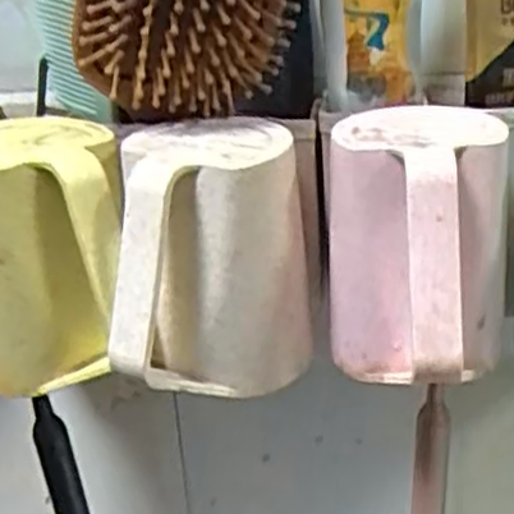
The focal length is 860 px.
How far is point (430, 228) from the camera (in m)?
0.298
